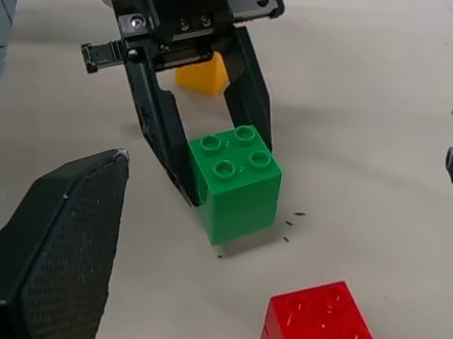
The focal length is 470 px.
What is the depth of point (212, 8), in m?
0.211
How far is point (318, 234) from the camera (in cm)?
22.4
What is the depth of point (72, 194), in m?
0.073
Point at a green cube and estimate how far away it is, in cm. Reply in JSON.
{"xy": [239, 174], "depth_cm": 18.6}
